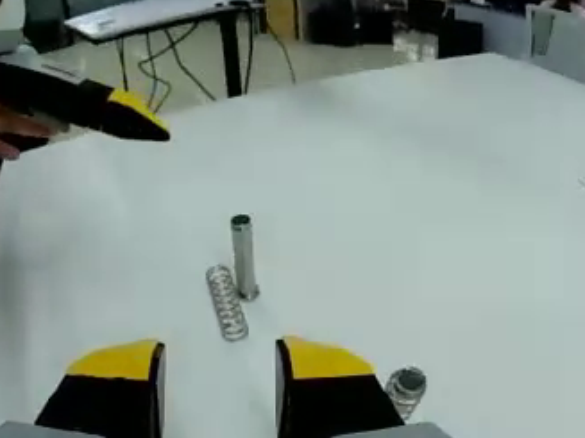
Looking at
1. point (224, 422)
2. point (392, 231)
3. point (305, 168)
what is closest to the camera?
point (224, 422)

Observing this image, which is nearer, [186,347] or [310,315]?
[186,347]

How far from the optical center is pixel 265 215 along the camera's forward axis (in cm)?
30.8

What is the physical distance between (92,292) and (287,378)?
0.19 m

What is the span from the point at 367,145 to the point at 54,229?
1.097ft

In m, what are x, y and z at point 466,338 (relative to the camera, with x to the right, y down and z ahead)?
(0.107, 0.072, 0.204)

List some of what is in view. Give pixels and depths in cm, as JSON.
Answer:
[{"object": "bare pin", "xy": [242, 256], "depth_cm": 21.3}]

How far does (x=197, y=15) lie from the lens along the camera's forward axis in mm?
488

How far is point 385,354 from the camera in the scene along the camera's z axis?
0.20 meters

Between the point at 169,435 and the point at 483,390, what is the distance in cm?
16.3

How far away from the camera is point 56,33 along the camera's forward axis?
4165mm

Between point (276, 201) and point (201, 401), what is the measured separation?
0.19 meters

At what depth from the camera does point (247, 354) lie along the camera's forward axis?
19.8 centimetres

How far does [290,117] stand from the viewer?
491mm

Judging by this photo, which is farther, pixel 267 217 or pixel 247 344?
pixel 267 217

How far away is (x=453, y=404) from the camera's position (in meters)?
0.17

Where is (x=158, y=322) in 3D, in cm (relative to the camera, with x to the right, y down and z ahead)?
(-7.8, 6.4, 21.3)

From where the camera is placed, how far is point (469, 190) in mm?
339
